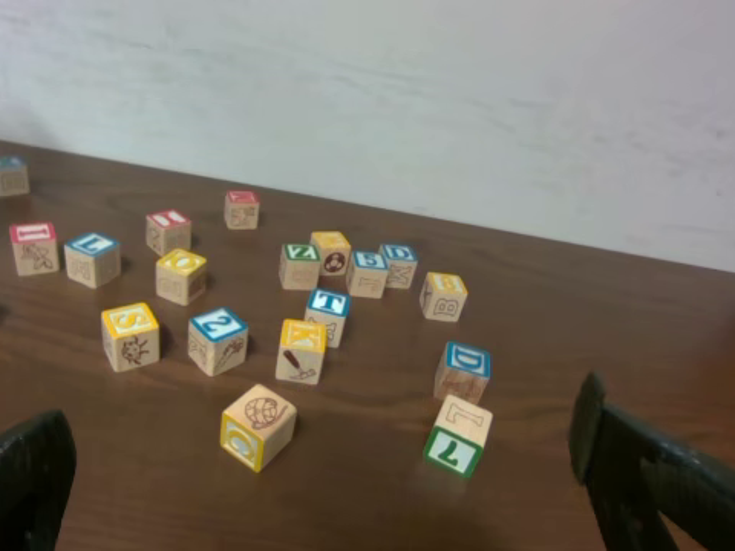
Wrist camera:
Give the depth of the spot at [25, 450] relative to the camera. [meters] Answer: 0.074
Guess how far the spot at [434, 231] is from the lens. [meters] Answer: 0.603
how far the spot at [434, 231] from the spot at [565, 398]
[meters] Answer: 0.266
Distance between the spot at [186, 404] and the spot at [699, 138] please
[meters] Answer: 0.616
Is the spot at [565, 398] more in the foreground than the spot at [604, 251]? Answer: Yes
